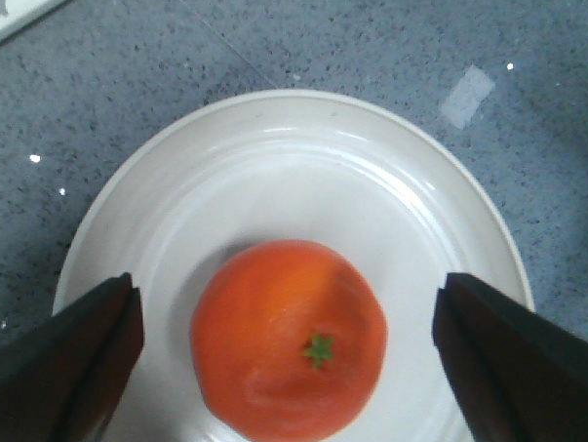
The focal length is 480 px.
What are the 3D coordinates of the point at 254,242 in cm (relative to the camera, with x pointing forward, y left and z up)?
(21.6, 1.8, -1.0)

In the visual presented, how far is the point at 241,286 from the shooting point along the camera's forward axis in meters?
0.160

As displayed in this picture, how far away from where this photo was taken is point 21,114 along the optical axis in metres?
0.201

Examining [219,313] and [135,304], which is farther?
[219,313]

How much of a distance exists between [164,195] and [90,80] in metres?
0.067

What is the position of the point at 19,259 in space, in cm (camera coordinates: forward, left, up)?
(18.8, 10.7, -1.5)

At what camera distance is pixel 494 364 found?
0.087 m

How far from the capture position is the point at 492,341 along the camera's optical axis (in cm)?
8.8

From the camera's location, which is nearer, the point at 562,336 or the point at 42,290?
the point at 562,336

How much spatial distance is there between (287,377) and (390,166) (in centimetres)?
12.3

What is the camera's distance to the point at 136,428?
18.4 centimetres

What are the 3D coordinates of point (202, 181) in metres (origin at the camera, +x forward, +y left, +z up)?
(0.207, 0.040, 0.017)

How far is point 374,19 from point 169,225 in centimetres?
16.7

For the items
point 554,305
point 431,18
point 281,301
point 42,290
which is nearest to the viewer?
point 281,301

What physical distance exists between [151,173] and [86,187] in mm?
34

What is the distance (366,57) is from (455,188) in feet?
0.292

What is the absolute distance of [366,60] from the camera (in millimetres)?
259

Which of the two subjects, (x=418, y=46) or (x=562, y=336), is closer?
(x=562, y=336)

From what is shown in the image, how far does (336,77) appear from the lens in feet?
0.824

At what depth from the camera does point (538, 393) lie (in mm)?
76

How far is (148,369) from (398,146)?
0.483 feet

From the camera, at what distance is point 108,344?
94mm

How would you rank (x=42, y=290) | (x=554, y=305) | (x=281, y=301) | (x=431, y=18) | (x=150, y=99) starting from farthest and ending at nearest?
(x=431, y=18) > (x=554, y=305) > (x=150, y=99) > (x=42, y=290) > (x=281, y=301)
